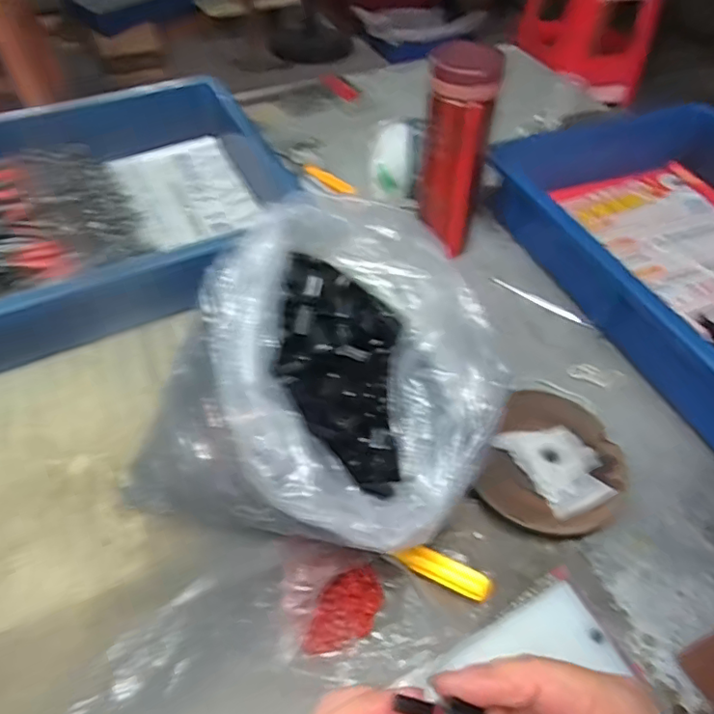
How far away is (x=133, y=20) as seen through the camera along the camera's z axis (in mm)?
2168

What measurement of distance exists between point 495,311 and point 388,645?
0.310 meters

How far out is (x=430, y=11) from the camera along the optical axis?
7.891ft

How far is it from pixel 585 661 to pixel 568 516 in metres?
0.088

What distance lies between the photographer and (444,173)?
499mm

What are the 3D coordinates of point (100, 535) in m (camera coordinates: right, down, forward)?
(-0.172, 0.120, 0.371)

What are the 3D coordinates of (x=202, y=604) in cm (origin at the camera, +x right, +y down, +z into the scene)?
(-8.6, 13.8, 30.8)

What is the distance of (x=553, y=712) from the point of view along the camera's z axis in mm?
211

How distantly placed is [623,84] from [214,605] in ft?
7.943

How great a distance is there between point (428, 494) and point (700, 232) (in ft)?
1.592

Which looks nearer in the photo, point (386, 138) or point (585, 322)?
point (585, 322)

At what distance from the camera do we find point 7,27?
5.158 feet

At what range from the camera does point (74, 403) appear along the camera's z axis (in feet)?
1.438

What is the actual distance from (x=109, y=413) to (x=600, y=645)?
0.377 metres

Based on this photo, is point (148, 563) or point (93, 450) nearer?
point (148, 563)

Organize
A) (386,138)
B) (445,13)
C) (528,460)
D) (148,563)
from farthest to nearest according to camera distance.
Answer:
(445,13)
(386,138)
(528,460)
(148,563)

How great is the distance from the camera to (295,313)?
35.2 cm

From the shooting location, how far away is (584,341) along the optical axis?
49.8 cm

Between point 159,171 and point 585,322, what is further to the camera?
point 159,171

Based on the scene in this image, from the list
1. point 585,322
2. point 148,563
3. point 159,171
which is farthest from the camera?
point 159,171

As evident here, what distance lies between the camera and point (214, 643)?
1.000 ft

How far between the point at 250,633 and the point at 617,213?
22.06 inches

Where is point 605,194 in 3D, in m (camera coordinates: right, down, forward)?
(0.288, -0.189, 0.642)
